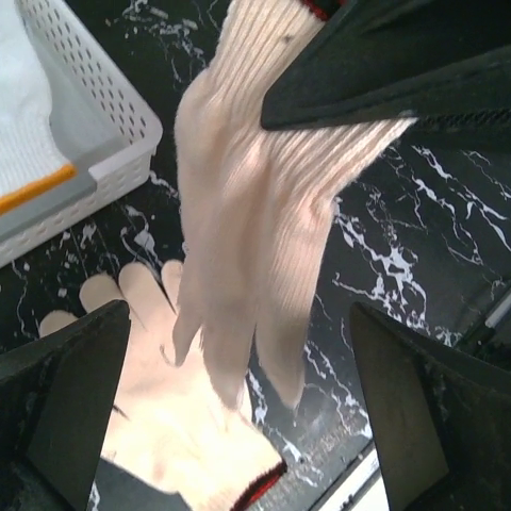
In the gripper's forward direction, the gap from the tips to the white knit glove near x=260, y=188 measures 0.024 meters.
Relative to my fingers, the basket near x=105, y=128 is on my left.
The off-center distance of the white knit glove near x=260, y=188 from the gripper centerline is 0.007 meters to the right.
